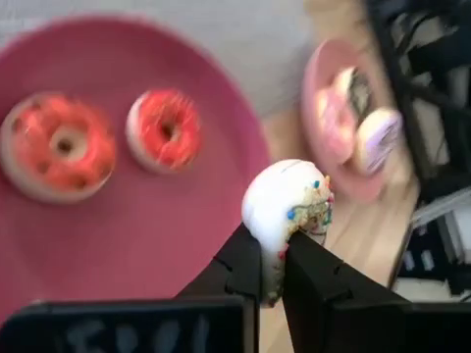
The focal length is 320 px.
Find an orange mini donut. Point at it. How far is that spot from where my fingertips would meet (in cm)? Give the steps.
Where the fingertips would meet: at (272, 235), depth ≈ 11.0 cm
Orange mini donut: at (56, 135), depth ≈ 15.0 cm
Ahead = object depth - fingertip depth = 15.0 - 11.0 = 4.0 cm
Right of the fingertips ≈ -9.9 cm
Down from the fingertips ≈ -4.0 cm
Straight-line distance = sqrt(ahead^2 + right^2 + down^2) = sqrt(4.0^2 + (-9.9)^2 + (-4.0)^2) = 11.4 cm
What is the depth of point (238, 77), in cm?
30.8
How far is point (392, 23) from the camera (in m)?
0.571
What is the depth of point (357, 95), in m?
0.389
